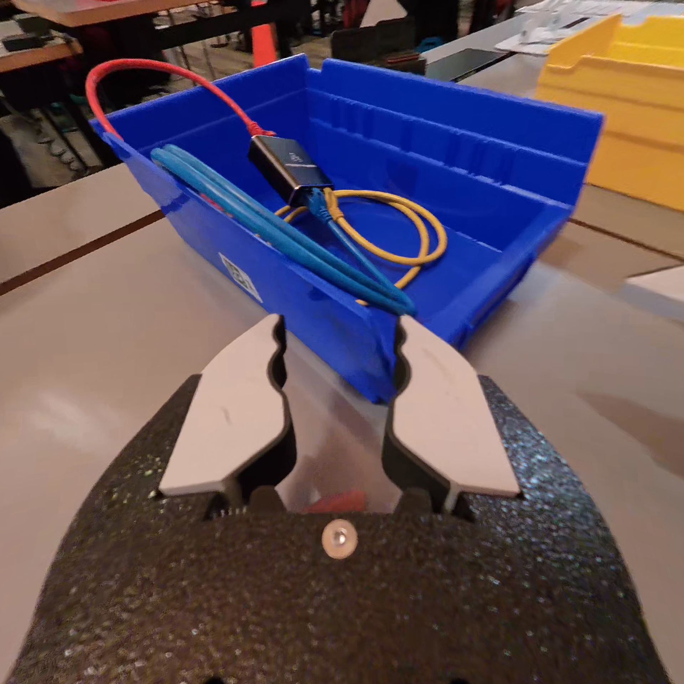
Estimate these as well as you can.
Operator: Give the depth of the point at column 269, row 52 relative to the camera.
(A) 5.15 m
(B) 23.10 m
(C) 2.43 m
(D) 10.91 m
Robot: C
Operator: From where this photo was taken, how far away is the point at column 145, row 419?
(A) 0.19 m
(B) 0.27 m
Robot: A
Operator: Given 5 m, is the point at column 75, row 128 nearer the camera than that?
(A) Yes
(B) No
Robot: A
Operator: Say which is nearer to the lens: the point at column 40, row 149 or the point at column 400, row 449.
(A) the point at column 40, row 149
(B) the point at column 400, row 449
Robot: B
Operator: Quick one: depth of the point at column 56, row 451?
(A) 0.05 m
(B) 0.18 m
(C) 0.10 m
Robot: B
